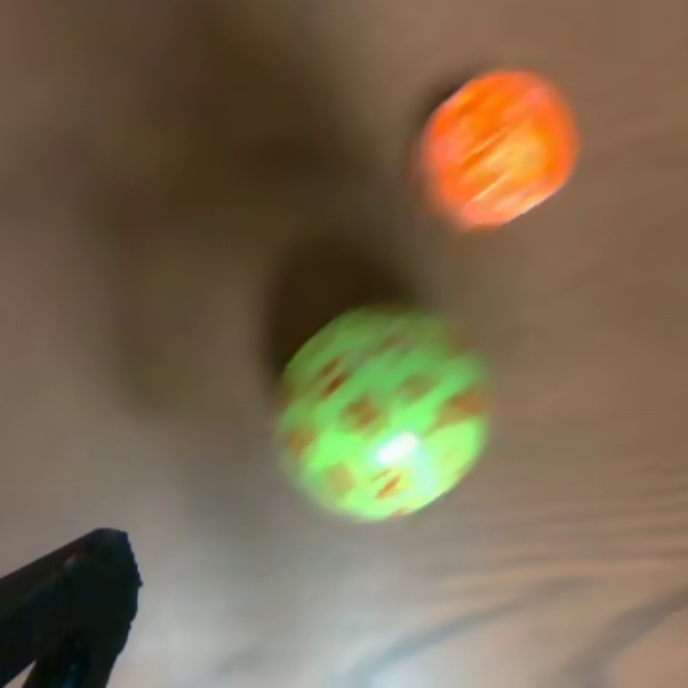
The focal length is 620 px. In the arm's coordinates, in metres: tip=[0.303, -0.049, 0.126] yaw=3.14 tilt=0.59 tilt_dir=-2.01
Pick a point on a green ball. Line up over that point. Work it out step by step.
Green ball: pixel (383, 413)
Where the gripper would land: (337, 487)
Error right in the image ≈ 0.011 m
Error up in the image ≈ 0.021 m
Image right, in the arm's axes = (cos(yaw), sin(yaw)) = (cos(3.14), sin(3.14)) = (-1.000, 0.002)
Image up, in the arm's axes = (-sin(yaw), cos(yaw)) = (-0.002, -1.000)
Move = error right × image right + error up × image up = 0.011 × (-1.000, 0.002) + 0.021 × (-0.002, -1.000) = (-0.011, -0.021) m
Target = tip + move = (0.303, -0.049) + (-0.011, -0.021) = (0.292, -0.070) m
Length of the move = √((-0.011)² + (-0.021)²) = 0.024 m
Already lined up (within 0.02 m)? 0.024 ≥ 0.02, so no
